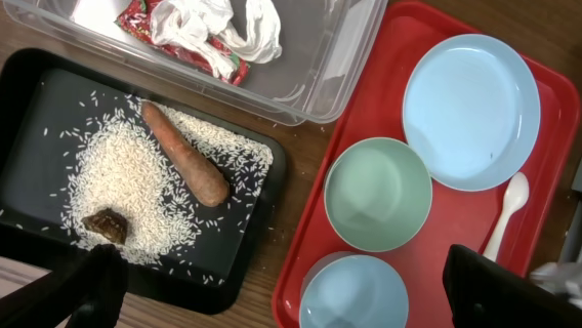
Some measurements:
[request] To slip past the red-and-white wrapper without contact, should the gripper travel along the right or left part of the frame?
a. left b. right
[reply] b. right
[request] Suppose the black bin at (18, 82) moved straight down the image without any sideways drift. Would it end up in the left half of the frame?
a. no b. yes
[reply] b. yes
